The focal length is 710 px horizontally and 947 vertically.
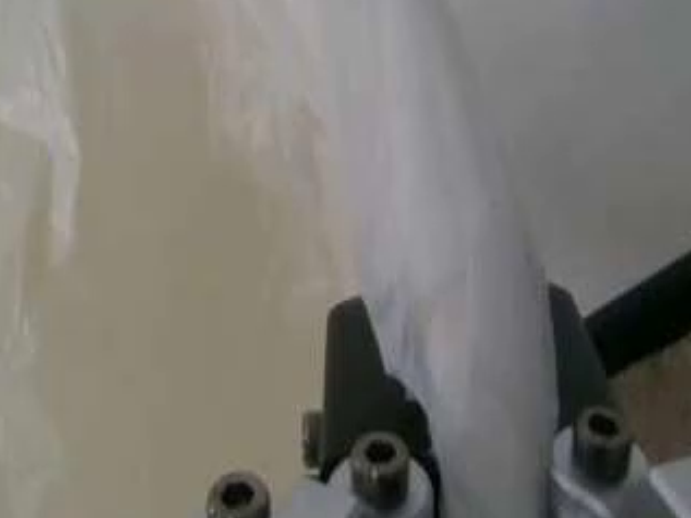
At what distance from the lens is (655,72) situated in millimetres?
397

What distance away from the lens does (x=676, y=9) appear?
14.79 inches

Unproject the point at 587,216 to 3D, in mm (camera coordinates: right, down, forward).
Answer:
(157, -21, 459)

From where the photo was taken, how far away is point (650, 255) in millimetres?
474

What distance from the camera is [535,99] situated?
413 mm

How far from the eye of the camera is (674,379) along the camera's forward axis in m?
0.499

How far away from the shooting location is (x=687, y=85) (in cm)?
40.1

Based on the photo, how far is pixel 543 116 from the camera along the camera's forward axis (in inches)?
16.54

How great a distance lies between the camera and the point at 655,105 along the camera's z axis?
409mm

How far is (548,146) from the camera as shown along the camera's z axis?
432mm
